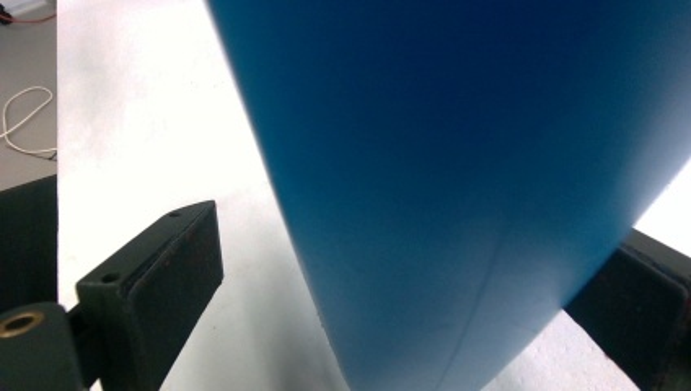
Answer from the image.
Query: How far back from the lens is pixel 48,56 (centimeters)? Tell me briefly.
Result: In camera coordinates, pixel 48,56 has a depth of 162.4 centimeters.
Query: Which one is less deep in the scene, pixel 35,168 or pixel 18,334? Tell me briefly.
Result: Of pixel 18,334 and pixel 35,168, the one nearer the lens is pixel 18,334.
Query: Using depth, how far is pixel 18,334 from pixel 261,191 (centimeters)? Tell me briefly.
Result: Measured in 3D, the distance from pixel 18,334 to pixel 261,191 is 11.0 centimeters.
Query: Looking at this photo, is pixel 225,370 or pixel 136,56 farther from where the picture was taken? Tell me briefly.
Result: Of pixel 225,370 and pixel 136,56, the one farther from the camera is pixel 136,56.
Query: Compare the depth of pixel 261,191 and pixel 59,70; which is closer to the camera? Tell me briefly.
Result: In the depth comparison of pixel 261,191 and pixel 59,70, the closer one is pixel 261,191.
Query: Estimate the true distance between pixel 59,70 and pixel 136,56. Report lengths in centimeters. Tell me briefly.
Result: A string stretched from pixel 59,70 to pixel 136,56 would measure 5.1 centimeters.
